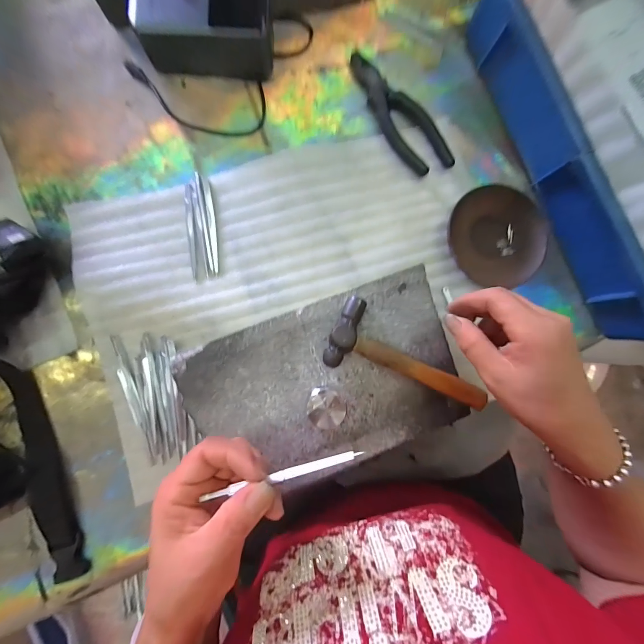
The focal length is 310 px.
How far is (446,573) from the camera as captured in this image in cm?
21.0

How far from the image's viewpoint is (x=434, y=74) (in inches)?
14.34

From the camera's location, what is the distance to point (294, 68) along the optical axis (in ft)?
1.15

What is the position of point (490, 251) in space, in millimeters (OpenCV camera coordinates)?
(195, -82, 358)

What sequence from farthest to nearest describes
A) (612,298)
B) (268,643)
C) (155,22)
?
(612,298)
(155,22)
(268,643)

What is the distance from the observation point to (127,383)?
0.32 metres

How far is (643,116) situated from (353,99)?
0.36 meters

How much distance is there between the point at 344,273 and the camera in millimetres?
342

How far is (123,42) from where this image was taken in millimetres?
339

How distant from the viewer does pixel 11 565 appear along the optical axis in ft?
1.01

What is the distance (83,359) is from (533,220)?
0.52m

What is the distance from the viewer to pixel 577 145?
11.31 inches

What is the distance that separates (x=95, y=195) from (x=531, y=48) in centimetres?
46.3

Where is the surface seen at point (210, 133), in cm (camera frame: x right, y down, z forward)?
(-12.2, -20.7, 33.9)

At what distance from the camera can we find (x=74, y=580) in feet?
1.00

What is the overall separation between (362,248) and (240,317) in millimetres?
154

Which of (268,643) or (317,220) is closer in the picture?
(268,643)

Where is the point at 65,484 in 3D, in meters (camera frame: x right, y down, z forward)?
(-0.256, 0.161, 0.307)

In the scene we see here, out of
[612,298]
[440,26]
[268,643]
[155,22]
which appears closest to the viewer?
[268,643]

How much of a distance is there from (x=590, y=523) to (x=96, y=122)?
598mm

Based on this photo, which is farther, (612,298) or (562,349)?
(612,298)

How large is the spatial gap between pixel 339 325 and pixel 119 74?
0.37 metres

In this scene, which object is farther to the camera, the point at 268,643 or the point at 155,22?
the point at 155,22
